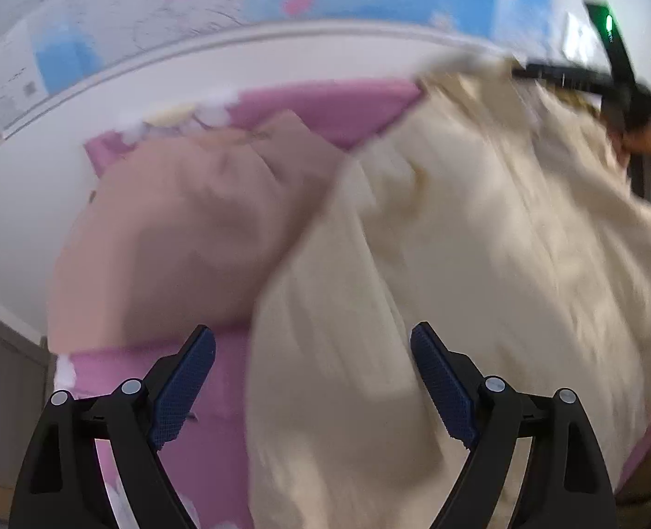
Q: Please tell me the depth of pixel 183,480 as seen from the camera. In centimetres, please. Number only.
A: 13.0
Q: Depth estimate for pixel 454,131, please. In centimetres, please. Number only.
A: 28.8
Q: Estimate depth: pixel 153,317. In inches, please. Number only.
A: 7.5
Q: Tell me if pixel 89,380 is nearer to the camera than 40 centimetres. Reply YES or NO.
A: YES
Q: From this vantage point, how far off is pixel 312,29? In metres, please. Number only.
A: 0.262
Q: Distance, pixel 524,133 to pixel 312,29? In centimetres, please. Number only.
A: 29.7
